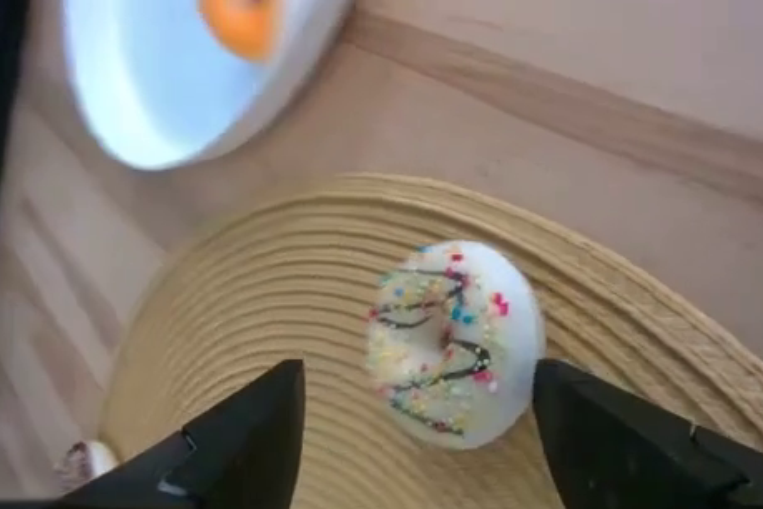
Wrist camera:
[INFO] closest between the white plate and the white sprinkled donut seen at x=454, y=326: white sprinkled donut
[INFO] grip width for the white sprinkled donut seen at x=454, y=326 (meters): 0.041
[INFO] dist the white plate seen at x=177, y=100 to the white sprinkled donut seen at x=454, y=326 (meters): 0.182
